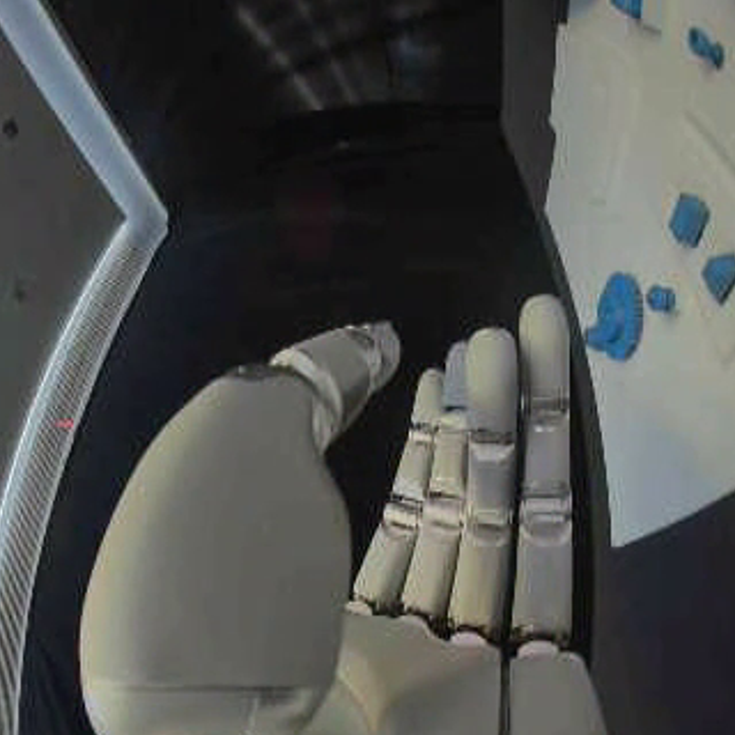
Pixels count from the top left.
Query: depth check: pixel [70, 341] vs pixel [127, 295], which is farther
Result: pixel [127, 295]
Query: Quick sanity check: pixel [97, 226] more than 200 cm out from the camera?
Result: no
Query: What is the distance between the camera and pixel [79, 364]? No need to be exact.
Result: 109 cm
Query: Pixel [56, 403] — depth? No need to be exact.
Result: 95 cm
Query: Distance, pixel [70, 341] to pixel [56, 403]? No need to be exact.
Result: 25 cm
